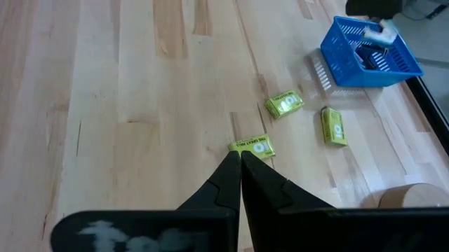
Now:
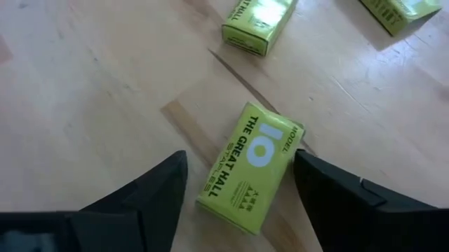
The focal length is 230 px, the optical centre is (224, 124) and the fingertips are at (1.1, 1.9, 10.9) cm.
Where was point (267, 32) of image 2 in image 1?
[281, 111]
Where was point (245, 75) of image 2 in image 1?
[265, 121]
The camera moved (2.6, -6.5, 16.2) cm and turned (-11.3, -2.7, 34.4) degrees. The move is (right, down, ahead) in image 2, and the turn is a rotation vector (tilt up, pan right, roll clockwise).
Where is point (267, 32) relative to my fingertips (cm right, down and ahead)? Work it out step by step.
Match in image 1: (281, 111)
Lens distortion: small
With the camera's turn undone = (281, 111) rotated by (11.3, 2.7, -34.4) degrees = (263, 31)
Parallax in x = 263 - 267 = -4 px, too small to triangulate
Estimated depth ≈ 11.2 cm
Right of the camera = (x - centre x) · depth / focal length = (267 - 224) · 11.2 / 230 = 2.1 cm
Down from the camera = (y - centre y) · depth / focal length = (32 - 124) · 11.2 / 230 = -4.5 cm
Offset = (right, down, depth) - fingertips = (2.1, -4.5, 11.2) - (1.1, 1.9, 10.9) = (1.0, -6.4, 0.3) cm
Is that point where the fingertips would close? no
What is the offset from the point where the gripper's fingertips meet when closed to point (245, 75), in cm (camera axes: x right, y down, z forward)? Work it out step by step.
Match in image 1: (265, 121)
Lens distortion: small
With the camera's turn undone = (265, 121) rotated by (11.3, 2.7, -34.4) degrees = (254, 50)
Parallax in y = 50 - 75 = -25 px
Pixels from centre = 50 - 124 = -74 px
Depth = (focal length · move down - pixels from centre · move ahead) / parallax = (230 · (-6.5) - (-74) · 16.2) / (-25) = (-1495 - (-1198.8)) / (-25) = -296.2 / (-25) = 11.8 cm
Right of the camera = (x - centre x) · depth / focal length = (245 - 224) · 11.8 / 230 = 1.1 cm
Down from the camera = (y - centre y) · depth / focal length = (75 - 124) · 11.8 / 230 = -2.5 cm
Offset = (right, down, depth) - fingertips = (1.1, -2.5, 11.8) - (1.1, 1.9, 10.9) = (0.0, -4.4, 0.9) cm
Is that point where the fingertips would close? no
